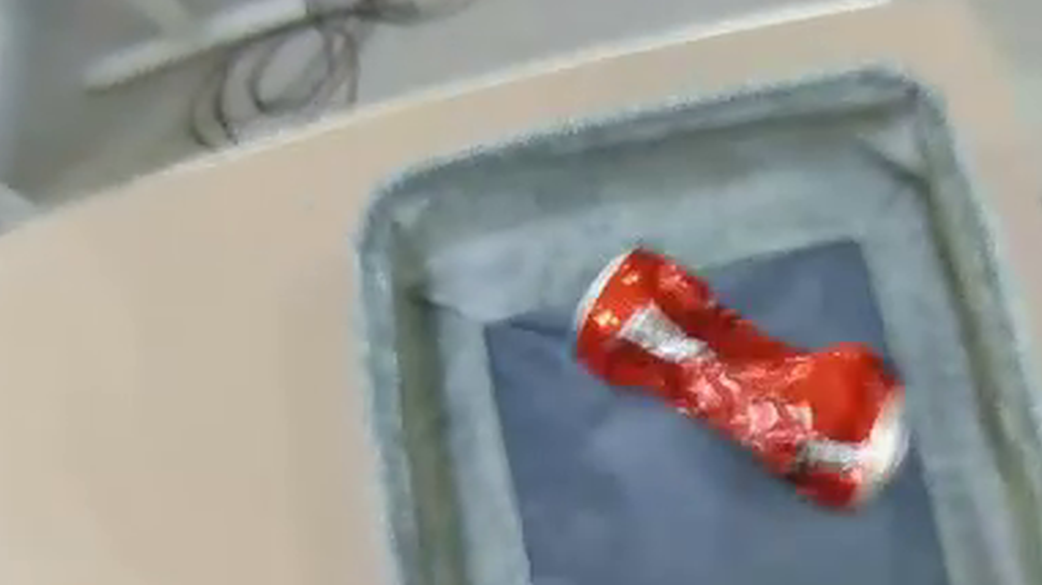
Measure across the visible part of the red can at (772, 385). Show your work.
Real span ~ 12.8 cm
Opposite edges: (595, 284), (901, 459)
Apparent span = sqrt((901 - 595)**2 + (459 - 284)**2) = 353 px
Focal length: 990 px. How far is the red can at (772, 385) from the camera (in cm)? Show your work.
Depth = focal length * real span / apparent span = 990 * 12.8 / 353 = 35.9 cm
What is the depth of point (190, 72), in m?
1.58
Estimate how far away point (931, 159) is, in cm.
35.0
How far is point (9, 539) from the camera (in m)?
0.45
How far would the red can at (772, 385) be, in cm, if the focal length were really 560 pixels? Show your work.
Depth = focal length * real span / apparent span = 560 * 12.8 / 353 = 20.3 cm
